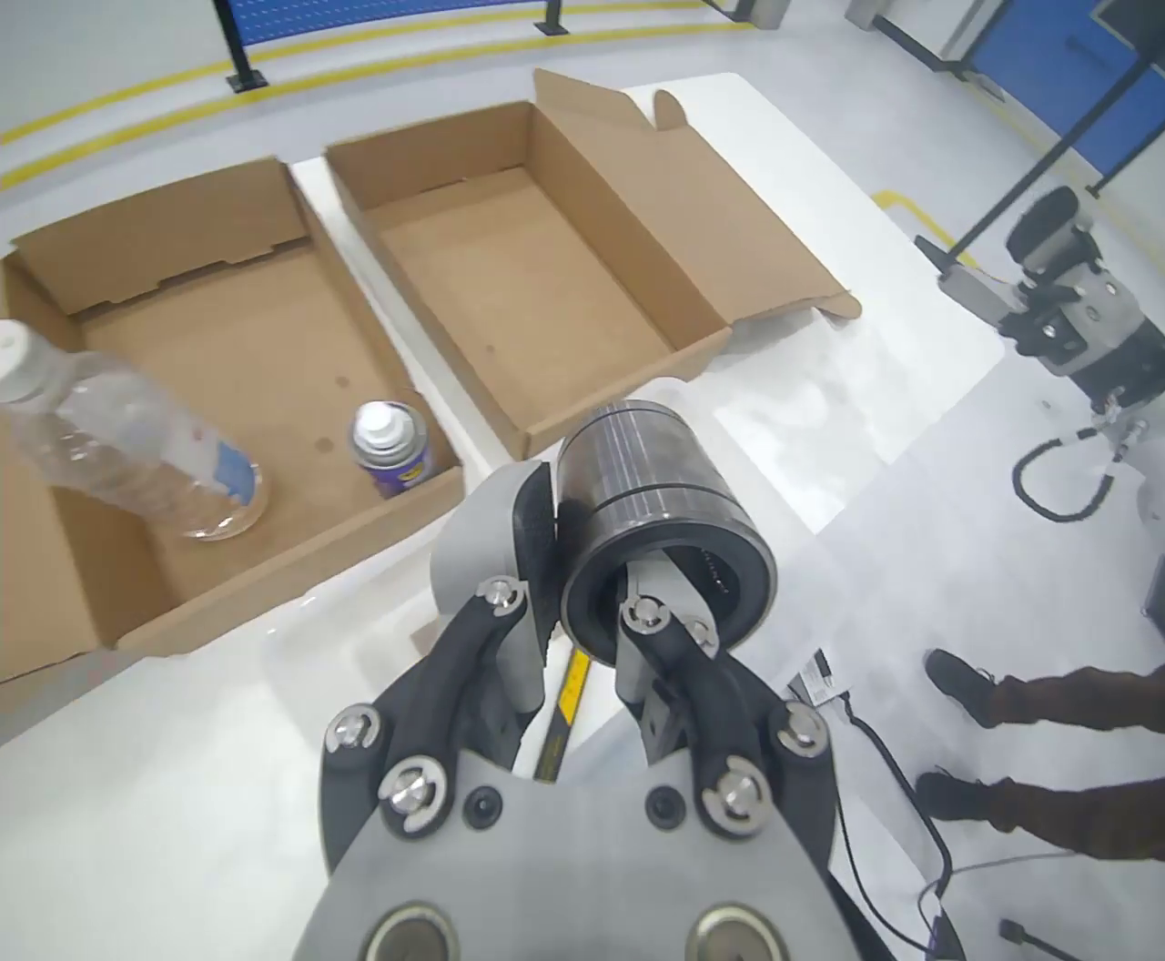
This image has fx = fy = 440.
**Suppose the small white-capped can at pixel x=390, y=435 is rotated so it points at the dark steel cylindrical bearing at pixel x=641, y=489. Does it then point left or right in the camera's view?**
right

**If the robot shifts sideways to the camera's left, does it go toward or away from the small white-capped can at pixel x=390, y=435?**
toward

